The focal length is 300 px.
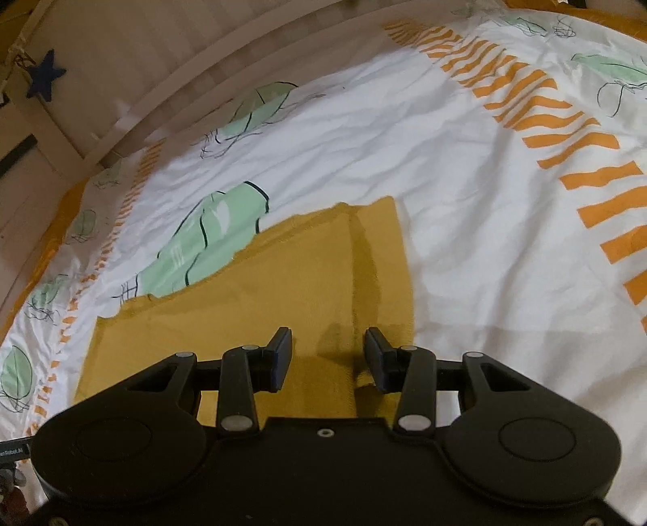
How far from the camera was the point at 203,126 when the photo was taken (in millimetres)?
740

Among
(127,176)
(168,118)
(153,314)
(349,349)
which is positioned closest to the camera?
(349,349)

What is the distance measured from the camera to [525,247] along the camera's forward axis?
148mm

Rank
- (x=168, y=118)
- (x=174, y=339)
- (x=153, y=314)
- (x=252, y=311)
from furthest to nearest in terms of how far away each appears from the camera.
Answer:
(x=168, y=118), (x=153, y=314), (x=174, y=339), (x=252, y=311)

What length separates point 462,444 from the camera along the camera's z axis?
0.153ft

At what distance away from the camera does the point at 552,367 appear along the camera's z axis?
0.105 m

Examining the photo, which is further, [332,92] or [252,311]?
[332,92]

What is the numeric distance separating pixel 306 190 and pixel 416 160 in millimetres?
105

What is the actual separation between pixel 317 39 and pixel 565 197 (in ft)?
2.783

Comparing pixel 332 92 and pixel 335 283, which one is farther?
pixel 332 92

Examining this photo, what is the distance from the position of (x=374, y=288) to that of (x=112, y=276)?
468 millimetres

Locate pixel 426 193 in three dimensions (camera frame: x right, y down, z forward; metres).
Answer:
(0.074, -0.054, 0.216)

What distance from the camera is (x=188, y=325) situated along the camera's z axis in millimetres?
250

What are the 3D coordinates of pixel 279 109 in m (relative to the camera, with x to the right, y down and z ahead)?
(-0.094, -0.306, 0.534)

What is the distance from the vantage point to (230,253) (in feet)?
0.932

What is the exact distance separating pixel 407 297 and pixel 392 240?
0.150 ft

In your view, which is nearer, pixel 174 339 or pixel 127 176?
pixel 174 339

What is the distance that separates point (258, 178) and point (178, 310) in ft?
0.573

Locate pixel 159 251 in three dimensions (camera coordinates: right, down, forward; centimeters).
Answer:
(-24.2, -2.1, 38.7)

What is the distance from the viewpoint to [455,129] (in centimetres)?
25.4

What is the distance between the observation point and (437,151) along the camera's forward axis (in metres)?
0.242

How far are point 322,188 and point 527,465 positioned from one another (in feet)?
0.839

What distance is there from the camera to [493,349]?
127 millimetres
